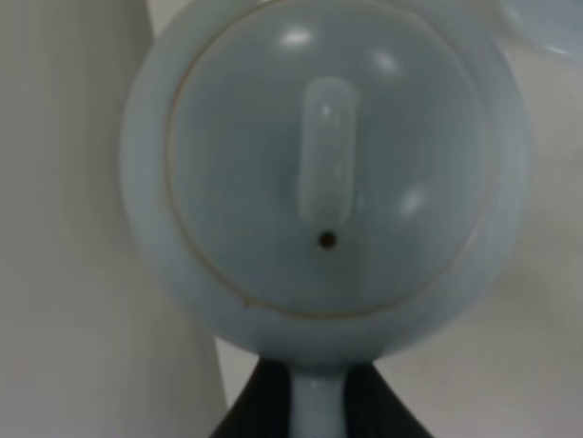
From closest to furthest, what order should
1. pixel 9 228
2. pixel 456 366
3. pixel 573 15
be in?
1. pixel 573 15
2. pixel 456 366
3. pixel 9 228

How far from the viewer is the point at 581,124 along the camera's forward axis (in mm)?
184

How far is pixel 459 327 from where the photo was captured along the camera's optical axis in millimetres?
223

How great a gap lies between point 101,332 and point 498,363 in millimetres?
195

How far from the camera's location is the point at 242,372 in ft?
0.961

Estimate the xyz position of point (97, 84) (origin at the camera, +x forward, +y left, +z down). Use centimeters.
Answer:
(29.0, 9.6, -6.7)

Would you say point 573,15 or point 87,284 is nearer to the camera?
point 573,15

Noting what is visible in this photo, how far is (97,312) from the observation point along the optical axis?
298mm

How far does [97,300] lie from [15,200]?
0.210 feet

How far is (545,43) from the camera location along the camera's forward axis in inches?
7.25

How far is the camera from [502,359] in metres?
0.217

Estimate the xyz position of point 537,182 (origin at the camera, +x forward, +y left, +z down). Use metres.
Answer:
(0.195, -0.083, -0.012)

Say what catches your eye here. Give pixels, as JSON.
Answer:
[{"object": "blue porcelain teapot", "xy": [328, 174]}]

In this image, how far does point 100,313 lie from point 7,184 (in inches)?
3.09

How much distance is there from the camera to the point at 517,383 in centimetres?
21.6

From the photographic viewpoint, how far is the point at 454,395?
0.232 m

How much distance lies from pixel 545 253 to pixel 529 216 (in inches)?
0.56

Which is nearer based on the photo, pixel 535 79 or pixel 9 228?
pixel 535 79
